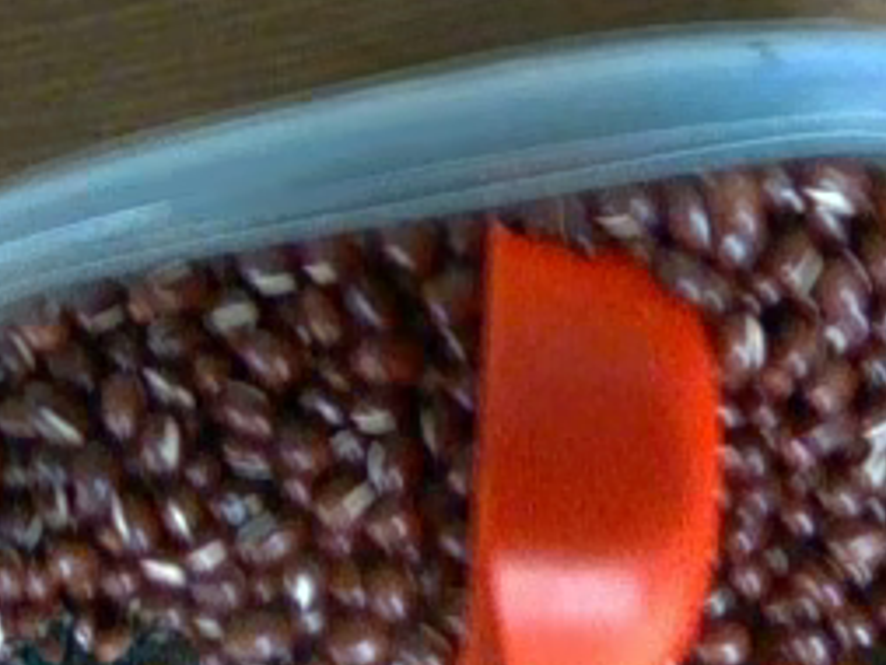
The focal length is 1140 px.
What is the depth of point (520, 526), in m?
0.125
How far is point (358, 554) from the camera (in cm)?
13.7
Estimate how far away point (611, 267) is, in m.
0.132
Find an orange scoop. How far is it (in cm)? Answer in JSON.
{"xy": [593, 460], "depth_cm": 12.6}
